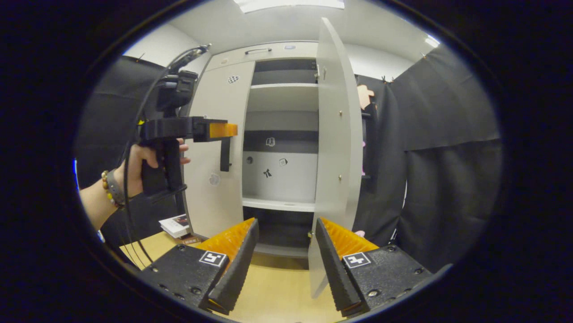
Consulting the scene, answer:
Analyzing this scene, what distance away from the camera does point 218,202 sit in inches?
17.38

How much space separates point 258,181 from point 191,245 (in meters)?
0.603

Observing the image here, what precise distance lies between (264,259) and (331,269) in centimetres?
68.5

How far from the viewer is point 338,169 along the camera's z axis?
0.199m

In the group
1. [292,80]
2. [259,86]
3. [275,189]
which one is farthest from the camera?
[275,189]

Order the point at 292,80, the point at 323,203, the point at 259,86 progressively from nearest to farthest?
the point at 323,203 → the point at 259,86 → the point at 292,80

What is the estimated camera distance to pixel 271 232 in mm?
650

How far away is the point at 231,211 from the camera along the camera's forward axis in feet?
1.434

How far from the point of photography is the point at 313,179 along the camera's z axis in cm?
71.8

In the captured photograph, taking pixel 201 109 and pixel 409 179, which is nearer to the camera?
pixel 201 109

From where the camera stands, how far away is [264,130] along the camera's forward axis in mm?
719

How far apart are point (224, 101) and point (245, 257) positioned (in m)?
0.505

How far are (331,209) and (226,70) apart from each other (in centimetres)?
63.9

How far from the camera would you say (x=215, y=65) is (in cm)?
42.7

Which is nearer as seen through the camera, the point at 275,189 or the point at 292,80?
the point at 292,80

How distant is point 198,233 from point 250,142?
1.918 feet

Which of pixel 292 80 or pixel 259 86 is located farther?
pixel 292 80

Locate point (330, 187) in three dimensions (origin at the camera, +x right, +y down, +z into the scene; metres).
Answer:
(0.076, 0.046, 0.246)

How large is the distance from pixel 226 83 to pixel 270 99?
0.197 meters

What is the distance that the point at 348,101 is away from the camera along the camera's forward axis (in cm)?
14.4

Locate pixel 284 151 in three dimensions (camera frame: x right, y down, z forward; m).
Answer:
(-0.014, -0.075, 0.725)

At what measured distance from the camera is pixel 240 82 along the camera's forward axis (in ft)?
1.354

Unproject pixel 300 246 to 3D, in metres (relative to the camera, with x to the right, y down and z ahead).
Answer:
(0.057, 0.406, 0.536)
